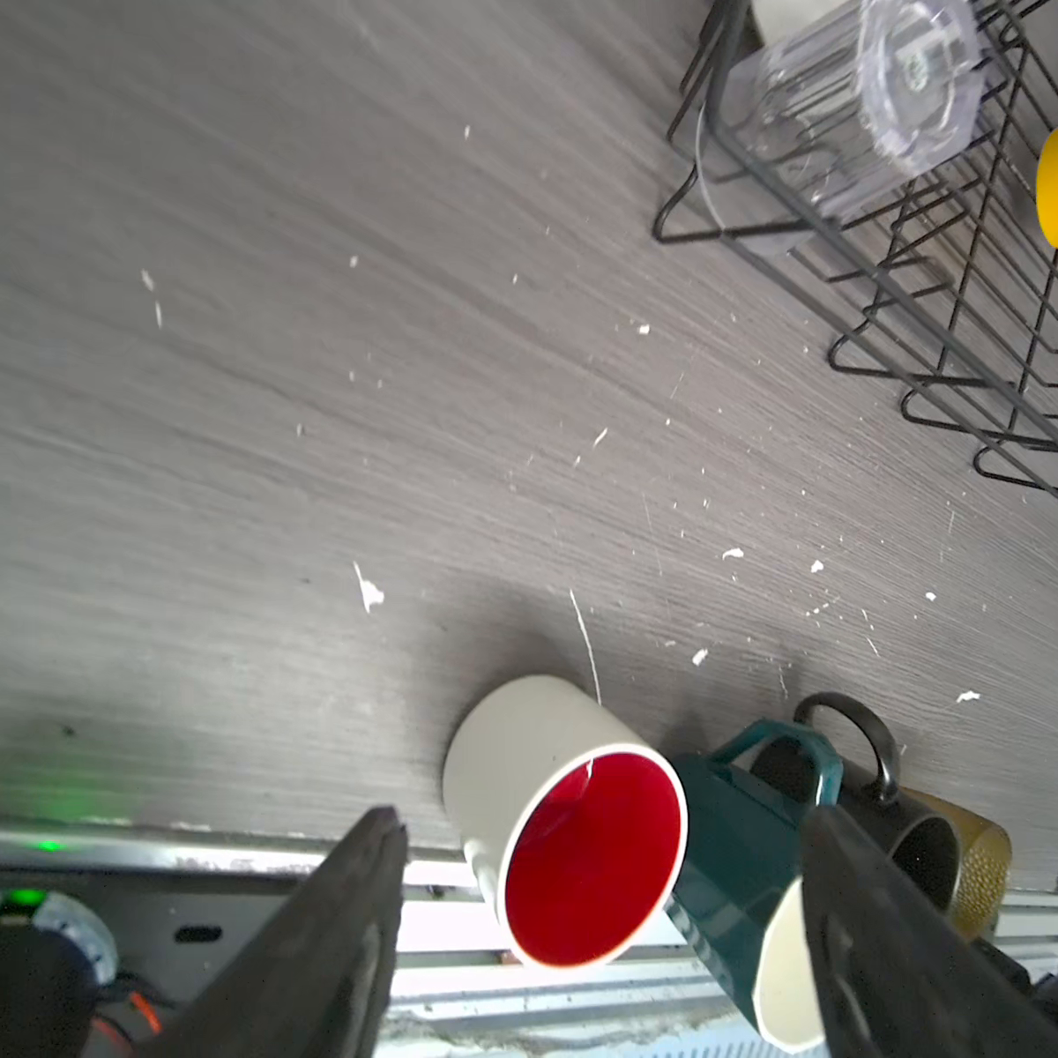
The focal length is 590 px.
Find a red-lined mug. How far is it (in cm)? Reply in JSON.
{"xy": [573, 823], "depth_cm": 28.4}
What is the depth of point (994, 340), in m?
0.452
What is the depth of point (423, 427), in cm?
24.4
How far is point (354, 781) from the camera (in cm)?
25.0
